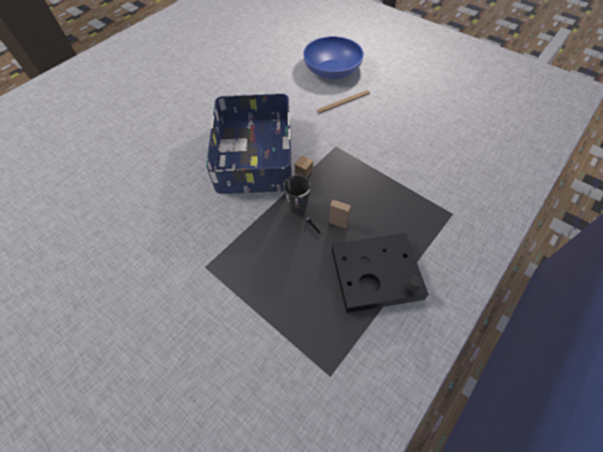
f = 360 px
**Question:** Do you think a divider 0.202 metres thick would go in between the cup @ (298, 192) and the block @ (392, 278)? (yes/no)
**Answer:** No.

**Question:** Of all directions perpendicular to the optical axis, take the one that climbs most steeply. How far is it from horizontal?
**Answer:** 32°.

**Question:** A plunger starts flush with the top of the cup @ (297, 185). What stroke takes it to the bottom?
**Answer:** 0.068 metres.

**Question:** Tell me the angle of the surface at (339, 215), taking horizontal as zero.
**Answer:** 90°.

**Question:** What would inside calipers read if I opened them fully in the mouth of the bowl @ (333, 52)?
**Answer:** 0.146 metres.

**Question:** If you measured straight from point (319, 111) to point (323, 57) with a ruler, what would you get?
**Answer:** 0.212 metres.

